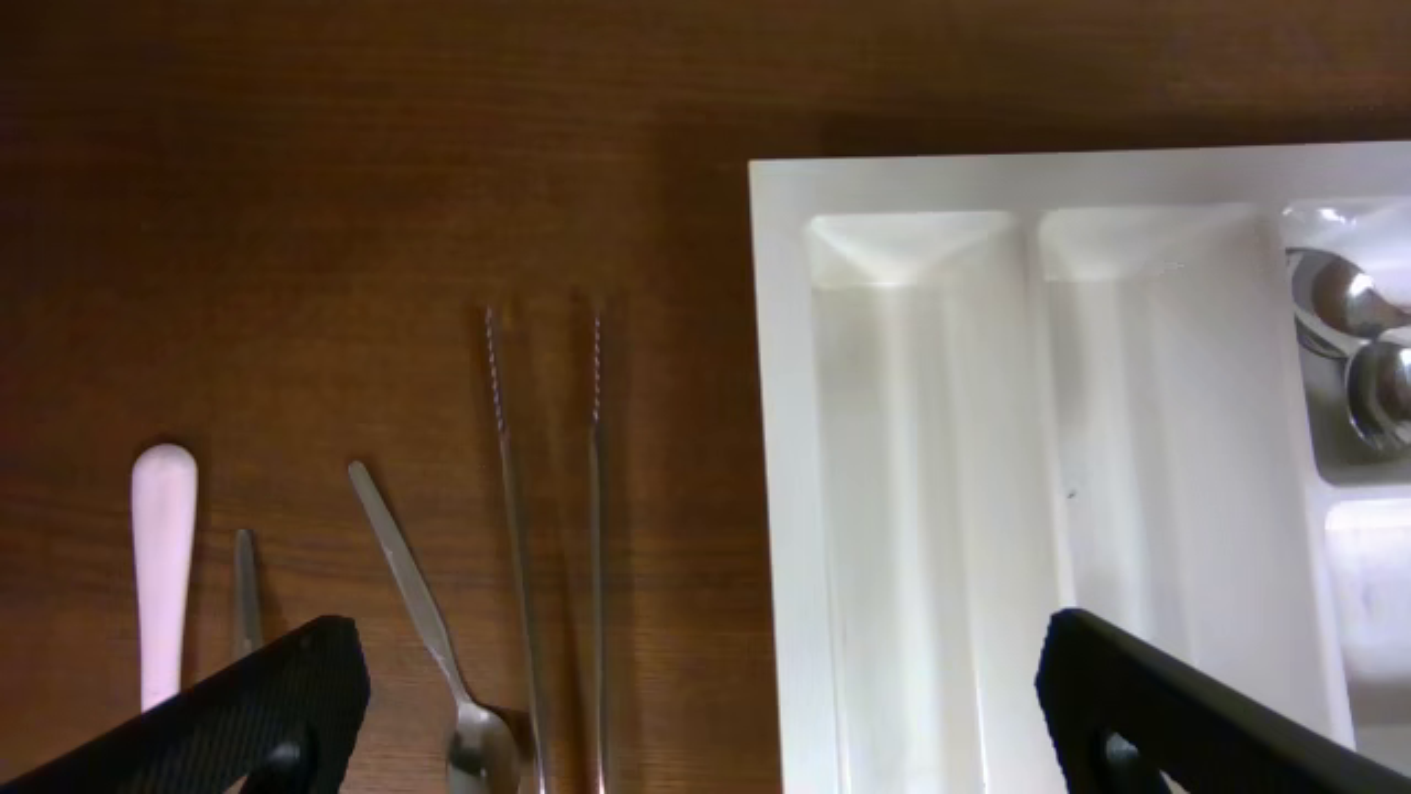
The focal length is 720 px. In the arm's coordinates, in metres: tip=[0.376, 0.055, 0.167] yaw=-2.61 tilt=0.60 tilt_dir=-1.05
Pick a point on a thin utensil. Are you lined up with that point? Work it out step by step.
Thin utensil: at (492, 338)
Spot straight below the gripper: (702, 555)
Error right in the picture ≈ -0.082 m
Error up in the picture ≈ 0.082 m
Picture right, in the arm's axes = (cos(yaw), sin(yaw)) = (cos(-2.61), sin(-2.61)) = (-0.862, -0.507)
Picture up, in the arm's axes = (-sin(yaw), cos(yaw)) = (0.507, -0.862)
Move = error right × picture right + error up × picture up = -0.082 × (-0.862, -0.507) + 0.082 × (0.507, -0.862) = (0.112, -0.029) m
Goal = tip + move = (0.376, 0.055) + (0.112, -0.029) = (0.488, 0.026) m
Distance to move = √(0.112² + (-0.029)²) = 0.116 m
Lined up (within 0.02 m)? 0.116 ≥ 0.02, so no
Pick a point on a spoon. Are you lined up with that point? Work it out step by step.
Spoon: at (1374, 389)
Spot straight below the gripper: (702, 555)
Error right in the picture ≈ 0.240 m
Error up in the picture ≈ 0.061 m
Picture right, in the arm's axes = (cos(yaw), sin(yaw)) = (cos(-2.61), sin(-2.61)) = (-0.862, -0.507)
Picture up, in the arm's axes = (-sin(yaw), cos(yaw)) = (0.507, -0.862)
Move = error right × picture right + error up × picture up = 0.240 × (-0.862, -0.507) + 0.061 × (0.507, -0.862) = (-0.176, -0.174) m
Goal = tip + move = (0.376, 0.055) + (-0.176, -0.174) = (0.200, -0.119) m
Distance to move = √((-0.176)² + (-0.174)²) = 0.247 m
Lined up (within 0.02 m)? 0.247 ≥ 0.02, so no
